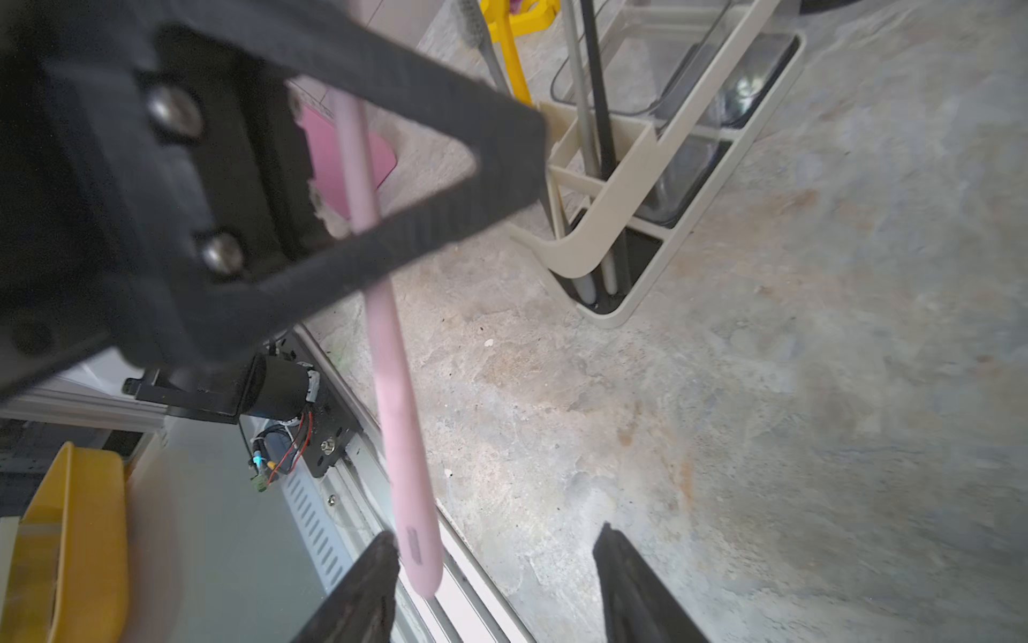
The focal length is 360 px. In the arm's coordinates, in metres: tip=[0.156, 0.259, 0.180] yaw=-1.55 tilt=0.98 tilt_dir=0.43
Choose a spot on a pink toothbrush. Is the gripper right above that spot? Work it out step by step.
Pink toothbrush: at (412, 537)
Where the gripper would land: (635, 524)
Offset right in the picture ≈ -0.017 m
Offset up in the picture ≈ 0.002 m
Picture right, in the arm's axes = (cos(yaw), sin(yaw)) = (cos(-1.55), sin(-1.55)) = (0.021, -1.000)
Picture up, in the arm's axes = (-sin(yaw), cos(yaw)) = (1.000, 0.021)
Move = offset right × picture right + offset up × picture up = -0.017 × (0.021, -1.000) + 0.002 × (1.000, 0.021) = (0.002, 0.017) m
New position = tip + move = (0.156, 0.259) + (0.002, 0.017) = (0.158, 0.276) m
Distance to move = √(0.002² + 0.017²) = 0.017 m
Lined up (within 0.02 m)? 0.017 < 0.02, so yes
